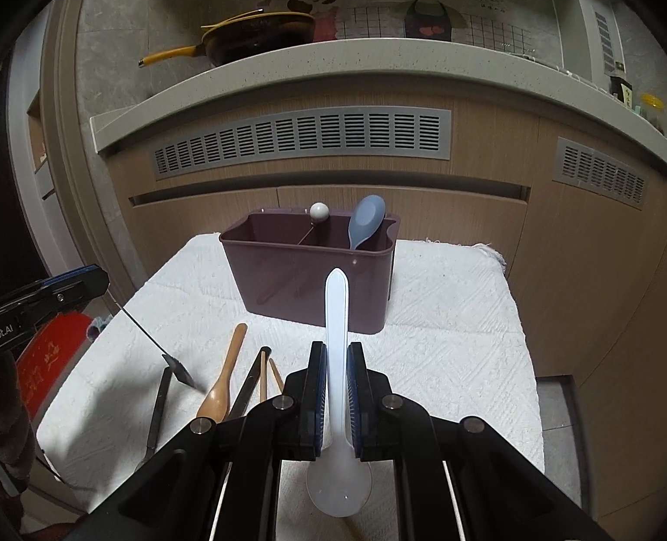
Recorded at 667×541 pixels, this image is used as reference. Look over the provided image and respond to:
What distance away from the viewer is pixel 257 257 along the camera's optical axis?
0.269 meters

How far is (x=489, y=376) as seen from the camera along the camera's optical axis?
0.729 feet

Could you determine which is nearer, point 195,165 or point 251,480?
point 251,480

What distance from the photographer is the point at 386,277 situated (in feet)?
0.816

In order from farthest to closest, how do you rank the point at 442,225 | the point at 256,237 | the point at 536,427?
the point at 442,225 → the point at 256,237 → the point at 536,427

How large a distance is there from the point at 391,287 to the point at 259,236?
0.618ft

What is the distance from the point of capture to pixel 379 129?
36.1 centimetres

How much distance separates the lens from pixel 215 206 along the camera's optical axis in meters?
0.503

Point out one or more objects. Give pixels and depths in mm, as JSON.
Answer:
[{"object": "white ball-topped stick", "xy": [320, 211], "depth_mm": 288}, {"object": "white plastic spoon", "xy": [336, 334], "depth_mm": 122}, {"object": "blue-grey spoon", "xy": [366, 221], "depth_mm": 280}]

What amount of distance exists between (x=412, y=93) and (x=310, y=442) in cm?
41.8

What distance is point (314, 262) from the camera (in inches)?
9.91

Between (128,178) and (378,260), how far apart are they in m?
0.658

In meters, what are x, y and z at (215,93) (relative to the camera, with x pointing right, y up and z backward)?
(-0.196, 0.297, -0.344)

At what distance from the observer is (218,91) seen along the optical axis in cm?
34.1

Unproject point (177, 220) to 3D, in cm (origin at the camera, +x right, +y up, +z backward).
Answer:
(-36.6, 12.0, -54.4)

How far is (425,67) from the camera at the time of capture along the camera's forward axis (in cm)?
27.1

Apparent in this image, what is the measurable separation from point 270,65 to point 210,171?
236mm

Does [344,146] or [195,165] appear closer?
[344,146]
